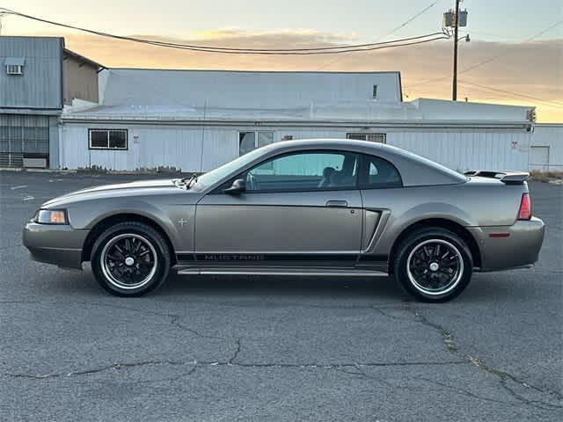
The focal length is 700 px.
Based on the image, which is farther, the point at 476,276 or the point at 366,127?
the point at 366,127

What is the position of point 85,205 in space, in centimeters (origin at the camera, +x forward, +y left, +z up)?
(699, 194, 6)

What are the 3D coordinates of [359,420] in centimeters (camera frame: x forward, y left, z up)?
(398, -44, -118)

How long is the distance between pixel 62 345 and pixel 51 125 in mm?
31254

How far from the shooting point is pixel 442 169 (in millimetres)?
7242

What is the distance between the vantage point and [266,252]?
6938mm

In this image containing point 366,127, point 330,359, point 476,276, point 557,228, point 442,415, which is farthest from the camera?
point 366,127

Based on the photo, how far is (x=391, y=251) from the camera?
7004 millimetres

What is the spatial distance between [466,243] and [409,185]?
2.74 ft

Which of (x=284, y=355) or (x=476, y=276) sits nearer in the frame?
(x=284, y=355)

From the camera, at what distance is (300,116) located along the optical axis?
3434cm

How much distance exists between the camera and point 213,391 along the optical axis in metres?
4.38

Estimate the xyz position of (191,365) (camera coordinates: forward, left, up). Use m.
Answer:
(4.88, 0.62, -1.07)

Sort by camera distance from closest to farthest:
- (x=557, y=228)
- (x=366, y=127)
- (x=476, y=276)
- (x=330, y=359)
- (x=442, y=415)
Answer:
(x=442, y=415)
(x=330, y=359)
(x=476, y=276)
(x=557, y=228)
(x=366, y=127)

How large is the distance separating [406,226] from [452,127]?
27618mm

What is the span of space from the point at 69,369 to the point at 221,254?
244 cm

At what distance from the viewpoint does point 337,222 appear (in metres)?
6.91

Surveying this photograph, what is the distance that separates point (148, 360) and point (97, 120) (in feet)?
97.7

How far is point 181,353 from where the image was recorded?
16.9ft

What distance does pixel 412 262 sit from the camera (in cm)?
696

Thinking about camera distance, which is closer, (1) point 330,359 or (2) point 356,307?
(1) point 330,359

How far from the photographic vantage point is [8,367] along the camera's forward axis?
4.75m

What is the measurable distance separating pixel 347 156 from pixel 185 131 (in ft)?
89.1
